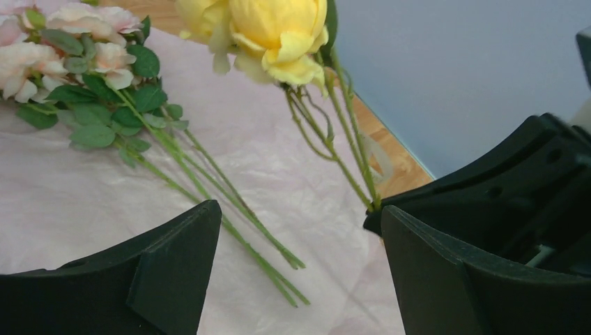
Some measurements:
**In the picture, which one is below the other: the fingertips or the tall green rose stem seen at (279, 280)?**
In the picture, the tall green rose stem seen at (279, 280) is below the fingertips.

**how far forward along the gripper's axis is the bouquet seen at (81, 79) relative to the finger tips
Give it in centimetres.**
Around 22.0 centimetres to go.

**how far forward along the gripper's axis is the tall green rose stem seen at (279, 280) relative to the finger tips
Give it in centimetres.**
Around 5.4 centimetres to go.

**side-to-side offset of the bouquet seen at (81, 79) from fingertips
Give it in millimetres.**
My estimate is 262 millimetres left.

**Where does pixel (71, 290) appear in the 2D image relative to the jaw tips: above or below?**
In the 2D image, pixel (71, 290) is below the jaw tips.

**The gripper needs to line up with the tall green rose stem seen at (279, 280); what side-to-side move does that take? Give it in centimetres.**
2.7 centimetres left, roughly.

